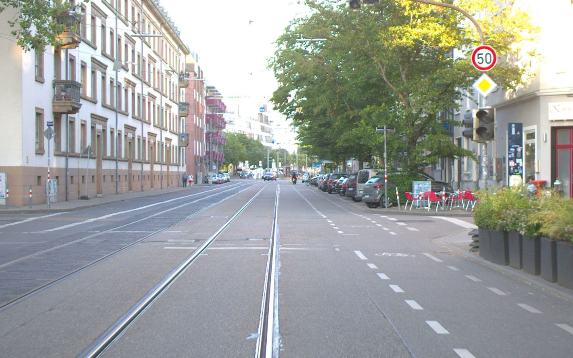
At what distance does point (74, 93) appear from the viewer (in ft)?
181

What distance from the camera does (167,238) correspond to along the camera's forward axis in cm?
2339

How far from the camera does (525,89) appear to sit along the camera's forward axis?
170ft

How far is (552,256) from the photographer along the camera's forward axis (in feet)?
58.1

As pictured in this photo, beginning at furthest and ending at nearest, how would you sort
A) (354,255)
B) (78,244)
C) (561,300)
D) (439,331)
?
(78,244) > (354,255) > (561,300) > (439,331)

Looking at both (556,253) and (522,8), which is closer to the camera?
(556,253)

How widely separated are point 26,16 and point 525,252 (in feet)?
111

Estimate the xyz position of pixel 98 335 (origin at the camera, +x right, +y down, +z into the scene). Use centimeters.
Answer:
(-162, 134, 1005)

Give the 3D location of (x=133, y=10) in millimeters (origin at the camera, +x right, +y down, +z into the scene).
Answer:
(-10270, -11200, 78038)

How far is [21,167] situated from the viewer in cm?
4849

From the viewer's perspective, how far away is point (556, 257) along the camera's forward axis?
56.5ft

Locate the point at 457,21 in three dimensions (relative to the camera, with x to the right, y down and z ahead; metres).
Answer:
(6.53, -5.96, 44.26)

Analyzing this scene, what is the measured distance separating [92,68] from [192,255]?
44401 millimetres

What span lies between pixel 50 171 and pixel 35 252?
105ft

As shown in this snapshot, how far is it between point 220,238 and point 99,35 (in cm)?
4306

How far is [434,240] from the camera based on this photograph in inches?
931

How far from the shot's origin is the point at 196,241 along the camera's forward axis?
874 inches

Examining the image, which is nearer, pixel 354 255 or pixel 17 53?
pixel 354 255

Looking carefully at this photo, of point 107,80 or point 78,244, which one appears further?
point 107,80

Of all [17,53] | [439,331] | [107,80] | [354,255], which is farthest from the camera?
[107,80]

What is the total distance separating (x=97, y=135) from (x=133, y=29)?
15697mm

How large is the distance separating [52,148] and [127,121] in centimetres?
2404

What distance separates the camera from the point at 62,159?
47.9 metres
